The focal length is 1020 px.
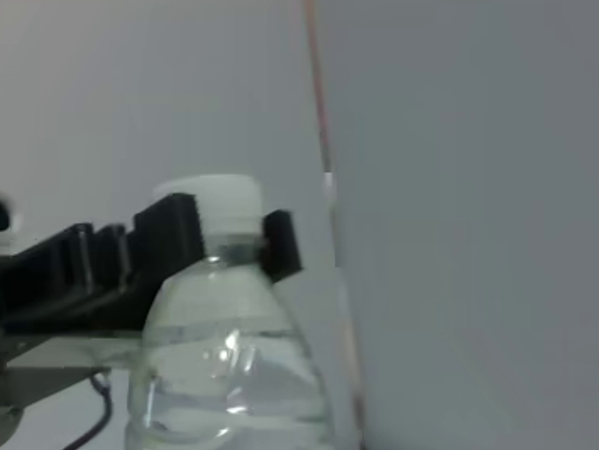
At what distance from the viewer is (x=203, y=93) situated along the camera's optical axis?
35.33 inches

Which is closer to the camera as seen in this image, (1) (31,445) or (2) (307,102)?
(1) (31,445)

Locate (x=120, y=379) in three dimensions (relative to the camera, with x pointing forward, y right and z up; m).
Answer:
(0.865, -0.153, -0.133)

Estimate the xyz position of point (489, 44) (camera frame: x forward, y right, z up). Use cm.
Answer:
(71.8, 12.8, 12.1)

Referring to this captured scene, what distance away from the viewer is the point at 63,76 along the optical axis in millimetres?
836

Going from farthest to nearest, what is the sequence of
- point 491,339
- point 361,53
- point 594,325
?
1. point 361,53
2. point 491,339
3. point 594,325

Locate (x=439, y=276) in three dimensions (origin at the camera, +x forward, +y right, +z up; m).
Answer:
(0.819, 0.110, -0.041)

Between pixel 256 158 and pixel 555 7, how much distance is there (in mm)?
339

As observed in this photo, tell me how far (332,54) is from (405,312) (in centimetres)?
23.4

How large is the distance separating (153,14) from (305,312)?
0.977 feet

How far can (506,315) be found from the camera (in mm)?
748

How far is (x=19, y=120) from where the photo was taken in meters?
0.819

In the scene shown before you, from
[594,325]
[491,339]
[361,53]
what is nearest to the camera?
[594,325]

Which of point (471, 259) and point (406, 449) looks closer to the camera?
point (471, 259)

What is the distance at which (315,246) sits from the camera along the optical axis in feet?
3.124

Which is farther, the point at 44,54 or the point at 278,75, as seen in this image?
the point at 278,75

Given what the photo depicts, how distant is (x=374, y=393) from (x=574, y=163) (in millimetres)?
359

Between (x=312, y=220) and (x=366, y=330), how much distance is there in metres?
0.113

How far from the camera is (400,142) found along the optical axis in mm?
840

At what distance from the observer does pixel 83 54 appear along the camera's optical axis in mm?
844

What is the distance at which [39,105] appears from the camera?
0.826m

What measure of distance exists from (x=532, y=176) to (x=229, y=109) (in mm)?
310

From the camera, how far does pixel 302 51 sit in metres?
0.945
